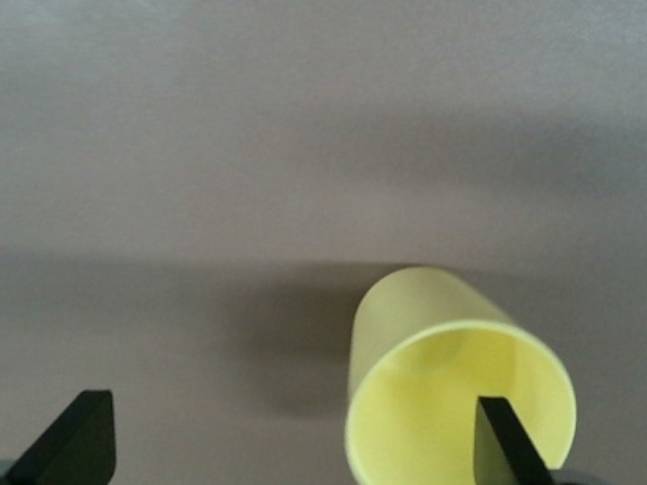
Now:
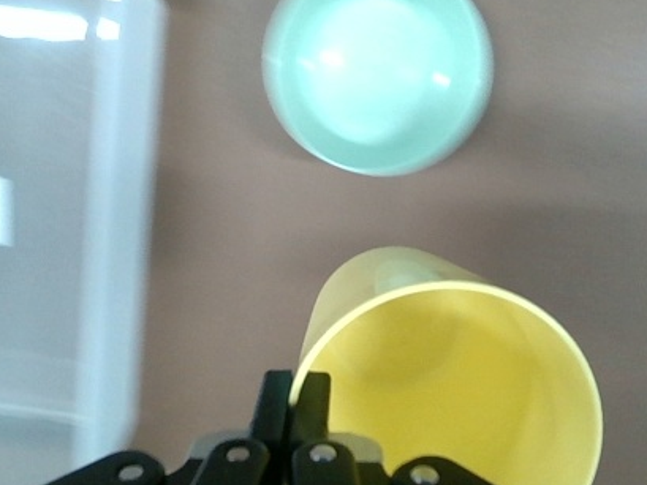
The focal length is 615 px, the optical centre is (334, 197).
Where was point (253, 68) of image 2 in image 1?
out of view
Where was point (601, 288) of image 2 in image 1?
[336, 31]
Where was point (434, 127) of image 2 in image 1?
out of view
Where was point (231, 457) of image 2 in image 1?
on the gripper
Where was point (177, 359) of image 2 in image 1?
out of view
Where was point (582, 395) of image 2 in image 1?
moved
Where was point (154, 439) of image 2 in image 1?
out of view
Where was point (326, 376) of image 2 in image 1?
on the gripper
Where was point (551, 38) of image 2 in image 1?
out of view
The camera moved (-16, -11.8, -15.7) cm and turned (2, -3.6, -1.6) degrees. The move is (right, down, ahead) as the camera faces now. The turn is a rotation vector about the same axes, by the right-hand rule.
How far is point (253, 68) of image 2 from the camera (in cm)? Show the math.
Match in image 1: out of view, so can't triangulate
Depth by eye ≈ 38.3 cm
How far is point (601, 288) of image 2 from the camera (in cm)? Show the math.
Match in image 1: (336, 31)
Lens distortion: small
Without the rotation = (336, 31) rotated by (-2, 3.6, 1.6) degrees = (379, 54)
Parallax in y = 54 − 288 = -234 px
Pixels from centre = 54 − 197 = -143 px
Depth = (focal length × move down − pixels from centre × move ahead) ÷ parallax = (615 × (-11.8) − (-143) × (-15.7)) ÷ (-234) = (-7257 − 2245.1) ÷ (-234) = -9502.1 ÷ (-234) = 40.6 cm
